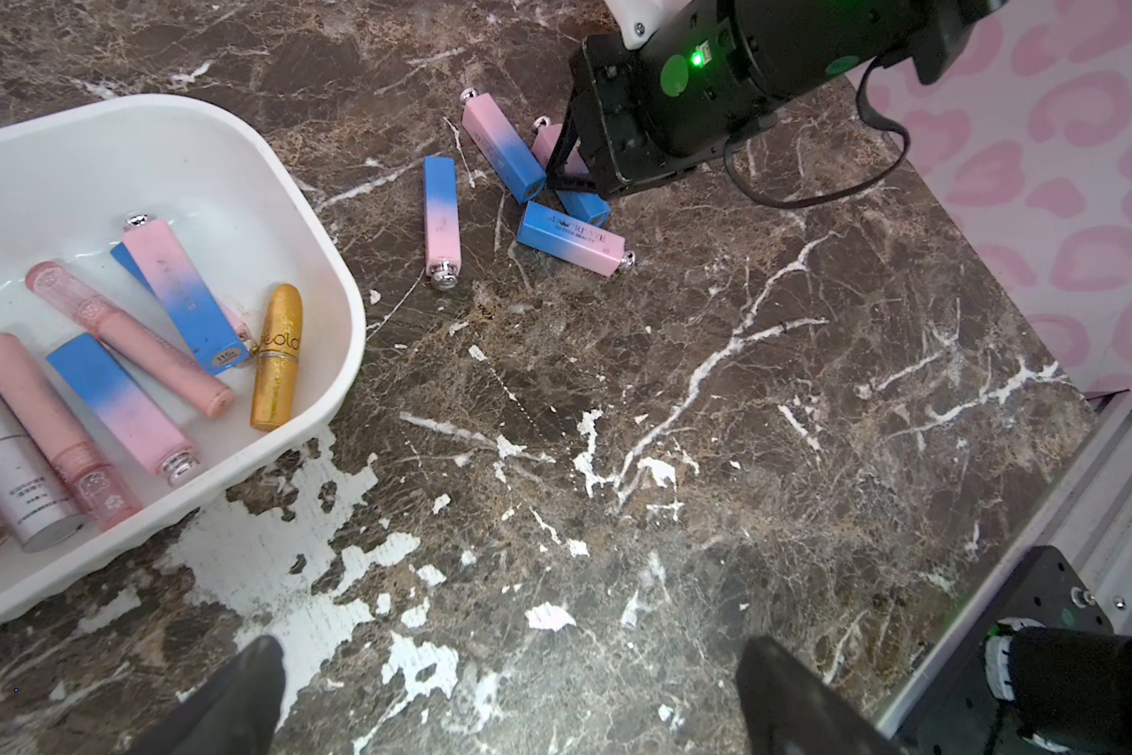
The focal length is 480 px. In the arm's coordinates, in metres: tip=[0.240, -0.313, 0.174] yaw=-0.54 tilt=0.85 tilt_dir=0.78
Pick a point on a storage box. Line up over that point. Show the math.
Storage box: pixel (67, 155)
Going straight down, the gripper lands at: (429, 605)
Offset right in the image ≈ -0.175 m
Offset up in the image ≈ 0.179 m
Image right, in the arm's axes = (cos(yaw), sin(yaw)) = (cos(-0.54), sin(-0.54)) = (0.858, -0.514)
Image up, in the arm's axes = (-sin(yaw), cos(yaw)) = (0.514, 0.858)
Move = offset right × image right + offset up × image up = -0.175 × (0.858, -0.514) + 0.179 × (0.514, 0.858) = (-0.058, 0.244) m
New position = tip + move = (0.240, -0.313) + (-0.058, 0.244) = (0.182, -0.069) m
Length of the move = √((-0.058)² + 0.244²) = 0.251 m
Lined up before moving (within 0.02 m)? 0.251 ≥ 0.02, so no
